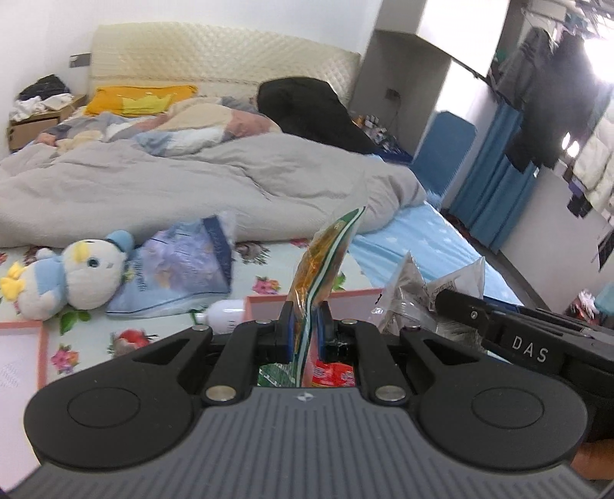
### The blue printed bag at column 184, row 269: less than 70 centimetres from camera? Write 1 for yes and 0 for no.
1

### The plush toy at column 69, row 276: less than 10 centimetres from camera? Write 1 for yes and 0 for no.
0

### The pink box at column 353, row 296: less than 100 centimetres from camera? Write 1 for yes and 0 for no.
1

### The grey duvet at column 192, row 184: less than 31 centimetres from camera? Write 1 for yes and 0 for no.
0

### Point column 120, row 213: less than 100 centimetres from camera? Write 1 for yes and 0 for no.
1

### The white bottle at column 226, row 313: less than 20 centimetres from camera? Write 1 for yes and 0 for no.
0

